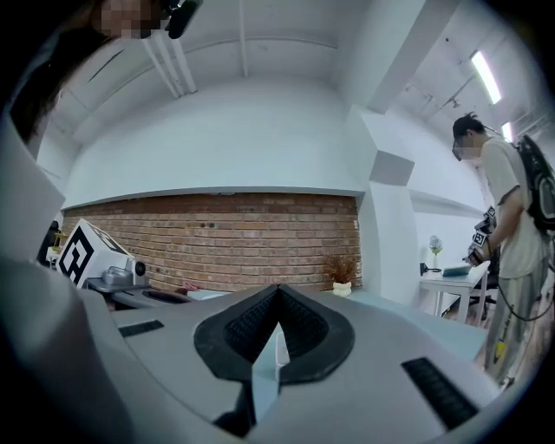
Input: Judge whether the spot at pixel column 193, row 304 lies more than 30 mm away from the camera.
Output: Yep.
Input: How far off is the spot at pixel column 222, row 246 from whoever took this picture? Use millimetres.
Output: Roughly 828 mm from the viewpoint.
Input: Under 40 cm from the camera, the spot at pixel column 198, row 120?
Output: Nope.
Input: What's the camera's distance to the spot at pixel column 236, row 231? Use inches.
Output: It's 33.7 in away.
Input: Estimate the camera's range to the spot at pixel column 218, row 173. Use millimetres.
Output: It's 792 mm away.
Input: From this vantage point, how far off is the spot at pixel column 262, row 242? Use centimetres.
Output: Approximately 85.0 cm.
